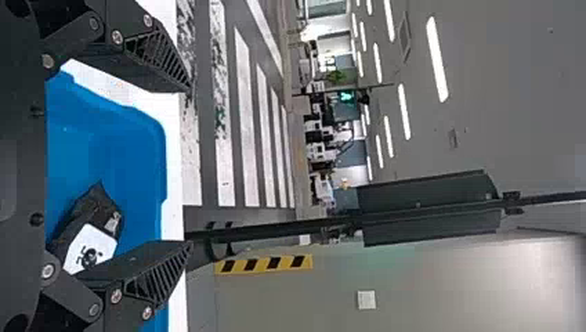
Looking at this photo, what's the depth of pixel <219, 252>?
=> 8.2ft
What's the depth to pixel <362, 158>?
=> 30.1ft
What distance separates pixel <430, 20> from the camera?
=> 14.4ft
Pixel <268, 305> closer than pixel <401, 76>? True or false?
=> True
Tell me whether pixel <216, 108> is closer to the camera than pixel <299, 256>. True or false?
=> False
How much distance lies between pixel <216, 108> and pixel <401, 76>, point to point?
=> 16.6ft
Next, the distance between pixel <299, 256> and pixel <268, 305>.
=> 1.4ft
